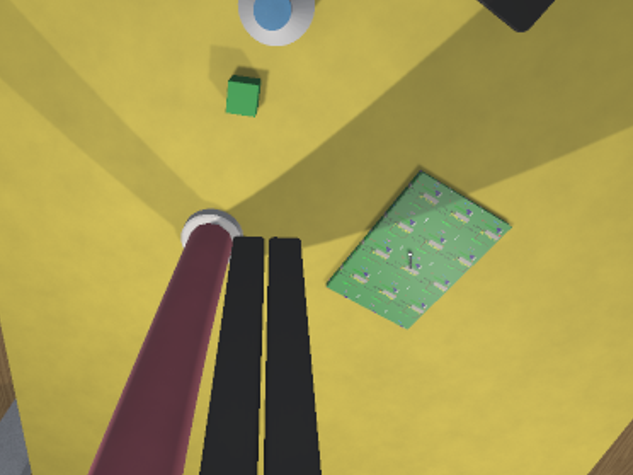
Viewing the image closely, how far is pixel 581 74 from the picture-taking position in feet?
1.787

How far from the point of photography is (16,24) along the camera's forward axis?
1.594 feet

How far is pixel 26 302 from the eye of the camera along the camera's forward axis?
715 mm

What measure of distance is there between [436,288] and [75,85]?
1.915 ft

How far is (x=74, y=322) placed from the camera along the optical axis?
0.740 meters

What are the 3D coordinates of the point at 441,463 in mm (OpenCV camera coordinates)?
(242, 445, 945)

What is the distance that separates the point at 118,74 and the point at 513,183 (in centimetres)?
53.6

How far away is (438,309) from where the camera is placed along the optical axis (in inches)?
28.85

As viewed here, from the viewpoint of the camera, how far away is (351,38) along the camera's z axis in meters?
0.512

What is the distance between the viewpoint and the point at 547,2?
19.44 inches

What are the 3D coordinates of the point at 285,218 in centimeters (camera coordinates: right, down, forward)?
(-4.8, -2.9, 63.9)

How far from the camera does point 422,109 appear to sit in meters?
0.561
